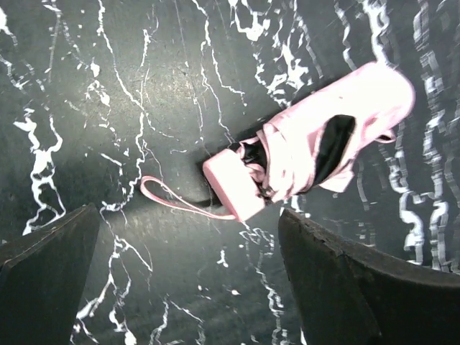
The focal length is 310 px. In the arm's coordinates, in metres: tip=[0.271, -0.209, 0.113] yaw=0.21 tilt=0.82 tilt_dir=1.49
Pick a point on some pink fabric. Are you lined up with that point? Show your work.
Pink fabric: at (370, 96)
Where the gripper would land, going straight down: (149, 186)
Offset right in the image ~ 0.160 m
Offset up in the image ~ 0.069 m
Image right, in the arm's axes = (cos(yaw), sin(yaw)) = (cos(0.21), sin(0.21)) = (0.978, 0.208)
Image up, in the arm's axes = (-sin(yaw), cos(yaw)) = (-0.208, 0.978)
Move = offset right * image right + offset up * image up = 0.160 * (0.978, 0.208) + 0.069 * (-0.208, 0.978) = (0.142, 0.101) m
Target = tip + move = (0.271, -0.209) + (0.142, 0.101) = (0.413, -0.108) m
Length of the move = sqrt(0.142**2 + 0.101**2) = 0.174 m
Lined up (within 0.02 m)? 0.174 >= 0.02, so no
